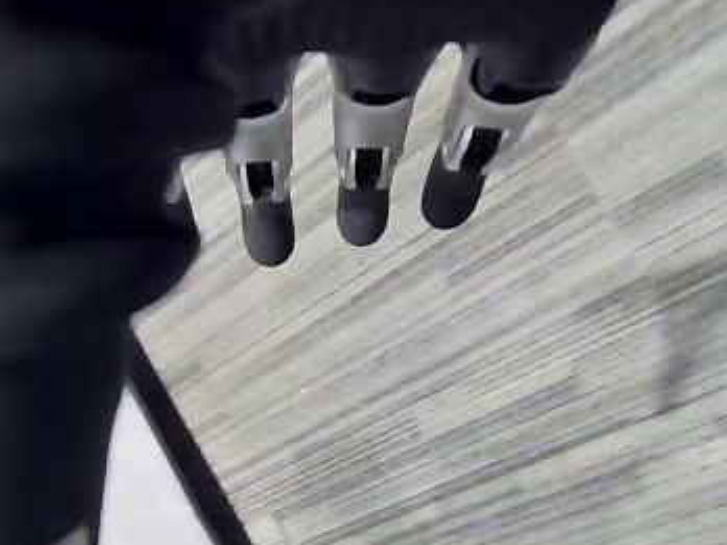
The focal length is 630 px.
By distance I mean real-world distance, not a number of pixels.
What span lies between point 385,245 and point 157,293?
2.006 feet

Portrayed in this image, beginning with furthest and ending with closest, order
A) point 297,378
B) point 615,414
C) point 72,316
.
1. point 297,378
2. point 615,414
3. point 72,316

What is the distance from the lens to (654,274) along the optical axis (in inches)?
22.81

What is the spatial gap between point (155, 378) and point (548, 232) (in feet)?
1.646

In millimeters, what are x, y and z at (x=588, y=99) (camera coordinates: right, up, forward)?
(191, 146, 607)

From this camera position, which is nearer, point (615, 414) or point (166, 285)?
point (166, 285)

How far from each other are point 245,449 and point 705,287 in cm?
49.8

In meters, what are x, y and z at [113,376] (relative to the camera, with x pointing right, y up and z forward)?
(-0.026, -0.011, 0.064)

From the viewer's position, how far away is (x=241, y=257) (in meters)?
0.743

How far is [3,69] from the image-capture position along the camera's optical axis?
48 millimetres

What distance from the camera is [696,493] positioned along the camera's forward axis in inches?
22.01

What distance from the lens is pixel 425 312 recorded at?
2.146 ft

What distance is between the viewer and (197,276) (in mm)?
766

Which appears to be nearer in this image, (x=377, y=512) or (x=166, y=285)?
(x=166, y=285)

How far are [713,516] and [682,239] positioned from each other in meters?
0.238

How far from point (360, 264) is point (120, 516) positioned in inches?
16.01

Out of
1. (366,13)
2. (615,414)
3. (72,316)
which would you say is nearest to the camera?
(72,316)

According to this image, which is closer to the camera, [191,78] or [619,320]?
[191,78]

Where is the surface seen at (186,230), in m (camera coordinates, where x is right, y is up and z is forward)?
(-0.019, 0.004, 0.066)

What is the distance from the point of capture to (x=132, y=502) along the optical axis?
2.320ft

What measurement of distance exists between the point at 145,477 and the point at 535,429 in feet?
1.534

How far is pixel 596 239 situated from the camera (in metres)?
0.598

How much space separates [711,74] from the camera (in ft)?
1.880
